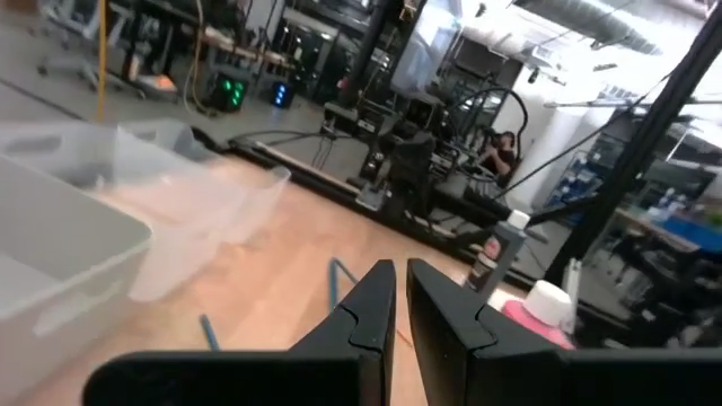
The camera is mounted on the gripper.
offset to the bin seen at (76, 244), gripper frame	Left 0.236 m, down 0.069 m and forward 0.159 m
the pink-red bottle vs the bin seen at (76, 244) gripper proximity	The pink-red bottle
